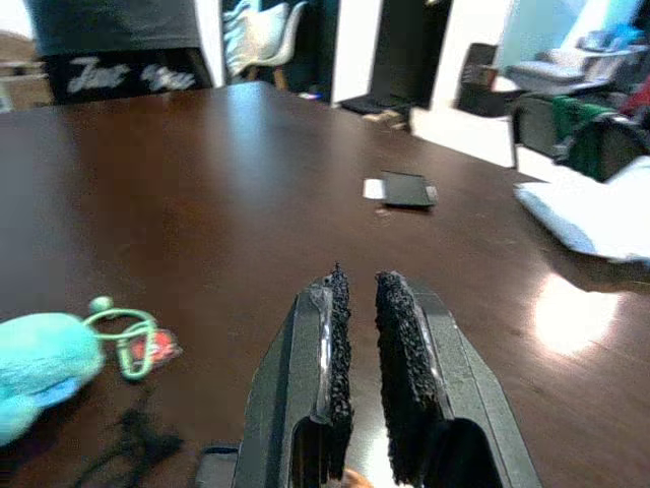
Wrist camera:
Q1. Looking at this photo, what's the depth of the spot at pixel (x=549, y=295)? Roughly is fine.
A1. 35 centimeters.

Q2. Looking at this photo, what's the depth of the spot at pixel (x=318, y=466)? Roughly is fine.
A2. 7 centimeters.

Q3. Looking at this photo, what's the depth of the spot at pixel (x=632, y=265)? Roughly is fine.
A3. 40 centimeters.

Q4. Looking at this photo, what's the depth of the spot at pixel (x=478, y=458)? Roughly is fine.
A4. 6 centimeters.

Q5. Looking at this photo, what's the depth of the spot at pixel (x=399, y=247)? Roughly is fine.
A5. 40 centimeters.

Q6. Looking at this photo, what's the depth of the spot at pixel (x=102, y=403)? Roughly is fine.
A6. 23 centimeters.

